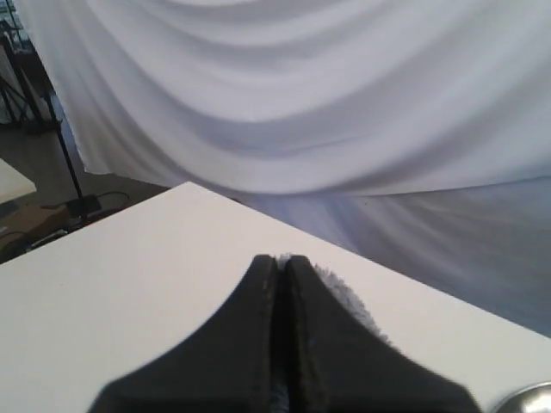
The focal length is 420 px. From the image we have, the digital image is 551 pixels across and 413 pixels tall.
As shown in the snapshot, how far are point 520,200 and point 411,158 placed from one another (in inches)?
10.40

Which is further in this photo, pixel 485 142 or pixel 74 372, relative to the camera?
pixel 485 142

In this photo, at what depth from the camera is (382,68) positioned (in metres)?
1.041

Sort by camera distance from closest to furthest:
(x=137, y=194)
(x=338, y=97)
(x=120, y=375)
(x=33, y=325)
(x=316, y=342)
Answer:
(x=316, y=342)
(x=120, y=375)
(x=33, y=325)
(x=338, y=97)
(x=137, y=194)

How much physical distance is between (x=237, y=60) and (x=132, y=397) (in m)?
1.308

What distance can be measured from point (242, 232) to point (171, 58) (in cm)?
89.7

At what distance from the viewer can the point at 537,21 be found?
827 millimetres

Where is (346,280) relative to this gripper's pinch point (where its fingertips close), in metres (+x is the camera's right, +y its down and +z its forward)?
(0.111, 0.111, 0.549)

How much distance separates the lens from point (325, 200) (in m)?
1.384

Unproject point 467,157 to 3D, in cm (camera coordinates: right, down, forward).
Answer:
(46.5, -7.5, 103.0)

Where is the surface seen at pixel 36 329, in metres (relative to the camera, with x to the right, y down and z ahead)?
(-0.354, 0.209, 0.638)

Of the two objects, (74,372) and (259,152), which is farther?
(259,152)

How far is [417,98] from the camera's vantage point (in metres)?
1.030

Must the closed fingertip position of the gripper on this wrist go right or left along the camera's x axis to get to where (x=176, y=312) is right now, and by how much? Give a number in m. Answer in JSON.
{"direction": "left", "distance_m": 0.149}

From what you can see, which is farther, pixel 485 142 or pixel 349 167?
pixel 349 167

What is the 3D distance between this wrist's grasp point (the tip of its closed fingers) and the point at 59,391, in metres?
0.540

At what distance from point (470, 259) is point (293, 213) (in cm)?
59.5

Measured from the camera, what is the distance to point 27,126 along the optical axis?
3871 mm

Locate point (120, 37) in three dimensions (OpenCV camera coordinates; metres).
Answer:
(-0.583, -0.572, 1.612)

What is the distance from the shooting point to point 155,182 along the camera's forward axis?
193.3 cm

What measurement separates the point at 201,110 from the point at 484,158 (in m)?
0.914

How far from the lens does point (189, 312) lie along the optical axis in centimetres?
63.8

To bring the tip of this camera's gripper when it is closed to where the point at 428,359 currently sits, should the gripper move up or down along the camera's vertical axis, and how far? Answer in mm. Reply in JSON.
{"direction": "down", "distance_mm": 176}

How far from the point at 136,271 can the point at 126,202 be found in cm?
189.9

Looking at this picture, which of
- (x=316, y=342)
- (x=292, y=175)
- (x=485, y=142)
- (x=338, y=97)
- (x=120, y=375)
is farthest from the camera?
(x=292, y=175)

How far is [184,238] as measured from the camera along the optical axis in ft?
2.707

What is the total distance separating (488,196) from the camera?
104.6cm
